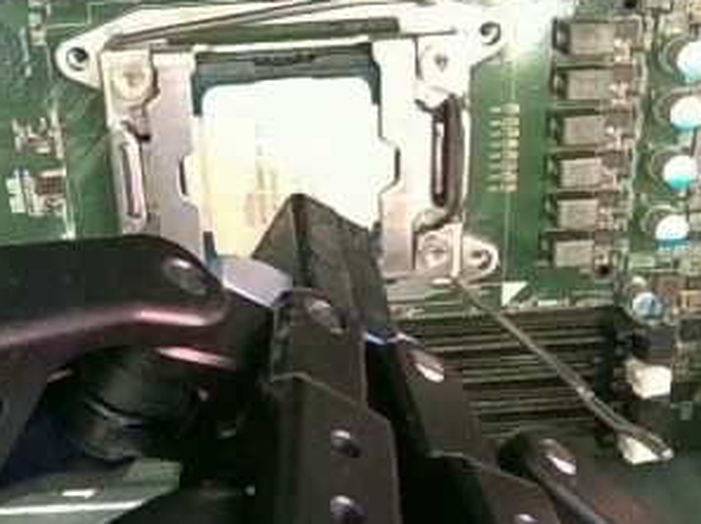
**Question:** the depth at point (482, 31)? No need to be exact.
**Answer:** 22 centimeters

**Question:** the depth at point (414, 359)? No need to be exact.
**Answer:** 13 centimeters

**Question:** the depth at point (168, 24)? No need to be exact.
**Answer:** 21 centimeters

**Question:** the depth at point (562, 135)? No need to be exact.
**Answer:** 23 centimeters

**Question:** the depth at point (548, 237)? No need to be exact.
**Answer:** 24 centimeters

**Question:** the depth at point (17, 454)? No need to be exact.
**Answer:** 10 centimeters

